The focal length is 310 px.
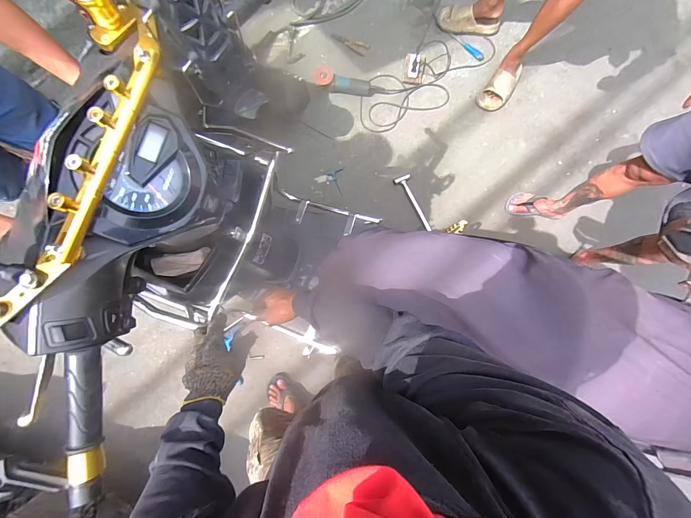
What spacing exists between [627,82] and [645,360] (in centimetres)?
167.3

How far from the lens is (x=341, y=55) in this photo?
147.1 cm

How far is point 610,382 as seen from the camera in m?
0.474

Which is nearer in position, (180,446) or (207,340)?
(180,446)

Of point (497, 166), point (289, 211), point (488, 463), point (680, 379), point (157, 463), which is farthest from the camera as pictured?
point (497, 166)

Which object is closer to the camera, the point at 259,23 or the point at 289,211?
the point at 289,211

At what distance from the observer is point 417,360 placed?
33.9 cm

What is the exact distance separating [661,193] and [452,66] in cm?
102.8

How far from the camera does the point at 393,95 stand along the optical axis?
4.760 feet

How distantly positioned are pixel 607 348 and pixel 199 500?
59.8cm

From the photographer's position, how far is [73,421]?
338mm

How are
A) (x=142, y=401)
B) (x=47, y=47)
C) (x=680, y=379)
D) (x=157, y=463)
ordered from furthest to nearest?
(x=142, y=401), (x=47, y=47), (x=680, y=379), (x=157, y=463)

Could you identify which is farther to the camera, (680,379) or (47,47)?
(47,47)

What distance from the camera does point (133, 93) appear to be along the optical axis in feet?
1.008

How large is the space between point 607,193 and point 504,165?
0.417 m

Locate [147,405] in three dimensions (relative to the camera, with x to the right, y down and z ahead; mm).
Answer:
(-807, 597, 1258)

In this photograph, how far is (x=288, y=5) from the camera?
150.5 cm

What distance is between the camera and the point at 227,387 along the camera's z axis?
0.506 meters

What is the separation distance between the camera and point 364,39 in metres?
1.496

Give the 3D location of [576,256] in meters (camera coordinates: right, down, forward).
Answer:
(0.984, -0.011, 1.316)

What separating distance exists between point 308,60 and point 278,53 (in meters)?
0.150

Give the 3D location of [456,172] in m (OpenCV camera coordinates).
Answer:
(0.499, -0.390, 1.392)

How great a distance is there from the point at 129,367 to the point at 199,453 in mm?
1076
